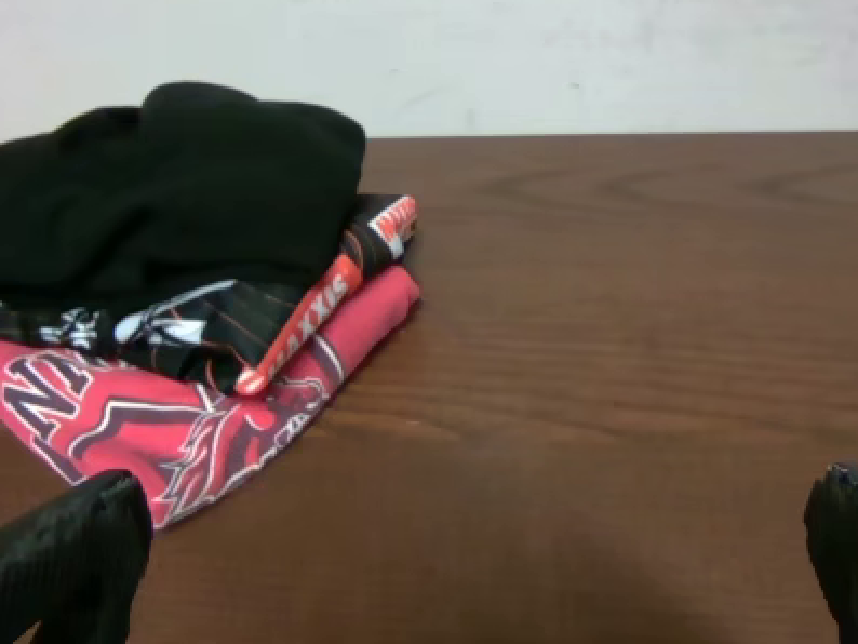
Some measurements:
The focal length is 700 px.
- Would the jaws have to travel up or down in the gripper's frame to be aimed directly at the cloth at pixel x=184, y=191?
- down
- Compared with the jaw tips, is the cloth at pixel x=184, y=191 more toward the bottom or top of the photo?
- top
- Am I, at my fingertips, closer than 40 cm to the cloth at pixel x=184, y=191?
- yes
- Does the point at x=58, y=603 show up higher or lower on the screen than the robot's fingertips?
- lower
